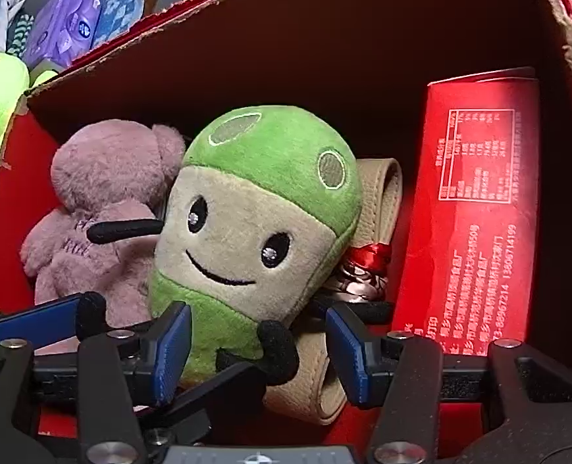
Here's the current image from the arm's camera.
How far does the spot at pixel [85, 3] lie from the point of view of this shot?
~22.1 inches.
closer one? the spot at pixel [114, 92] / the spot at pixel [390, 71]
The spot at pixel [390, 71].
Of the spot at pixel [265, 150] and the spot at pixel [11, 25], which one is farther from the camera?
The spot at pixel [11, 25].
